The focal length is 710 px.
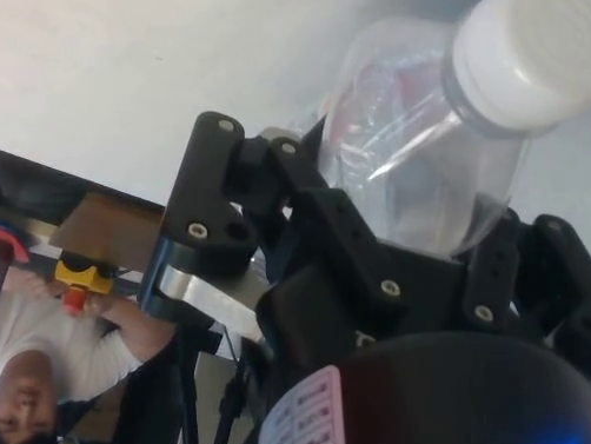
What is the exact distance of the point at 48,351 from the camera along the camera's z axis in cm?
187.2

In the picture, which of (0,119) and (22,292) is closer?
(0,119)

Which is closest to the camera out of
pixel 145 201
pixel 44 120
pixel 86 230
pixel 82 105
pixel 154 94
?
pixel 154 94

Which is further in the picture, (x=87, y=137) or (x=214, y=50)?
(x=87, y=137)

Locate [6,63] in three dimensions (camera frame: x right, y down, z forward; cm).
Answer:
(-17.9, -9.8, 44.7)

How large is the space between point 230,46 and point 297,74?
0.038 meters

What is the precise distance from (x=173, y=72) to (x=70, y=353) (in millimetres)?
1641

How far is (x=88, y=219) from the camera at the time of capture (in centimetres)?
94.8

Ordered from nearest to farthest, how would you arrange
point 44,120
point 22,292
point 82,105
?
point 82,105 → point 44,120 → point 22,292

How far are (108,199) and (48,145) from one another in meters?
0.288

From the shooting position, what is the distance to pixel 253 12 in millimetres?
334

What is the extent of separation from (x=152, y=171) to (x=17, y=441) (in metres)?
1.373

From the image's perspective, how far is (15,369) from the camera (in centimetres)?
178.5

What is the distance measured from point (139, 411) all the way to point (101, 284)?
2080 mm

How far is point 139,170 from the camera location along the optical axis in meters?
0.588

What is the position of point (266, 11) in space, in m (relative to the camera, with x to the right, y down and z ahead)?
(-0.013, -0.096, 0.331)

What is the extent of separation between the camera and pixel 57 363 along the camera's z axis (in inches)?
74.13

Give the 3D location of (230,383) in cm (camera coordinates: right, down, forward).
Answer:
(-11.1, 27.5, 121.3)

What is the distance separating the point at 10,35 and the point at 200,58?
0.379 ft

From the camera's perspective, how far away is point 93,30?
15.06 inches

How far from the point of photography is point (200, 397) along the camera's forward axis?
1.249m

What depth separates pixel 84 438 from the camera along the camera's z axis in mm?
3500

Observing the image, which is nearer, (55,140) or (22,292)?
(55,140)
